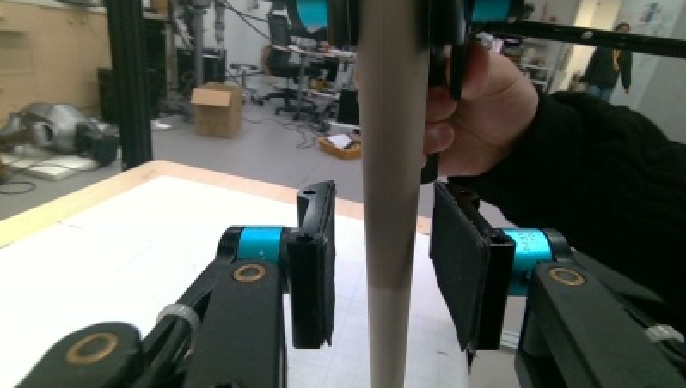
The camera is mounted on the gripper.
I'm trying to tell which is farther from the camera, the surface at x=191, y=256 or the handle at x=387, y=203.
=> In terms of distance to the camera, between the surface at x=191, y=256 and the handle at x=387, y=203 the larger belongs to the surface at x=191, y=256.
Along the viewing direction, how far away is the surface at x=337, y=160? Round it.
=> The depth of the surface at x=337, y=160 is 2.87 metres.
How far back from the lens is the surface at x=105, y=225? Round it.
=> The z-distance from the camera to the surface at x=105, y=225 is 0.48 metres.
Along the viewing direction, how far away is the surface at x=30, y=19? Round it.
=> In camera coordinates, the surface at x=30, y=19 has a depth of 2.41 metres.
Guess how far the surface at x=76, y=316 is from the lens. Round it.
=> Looking through the camera, the surface at x=76, y=316 is about 0.34 metres away.
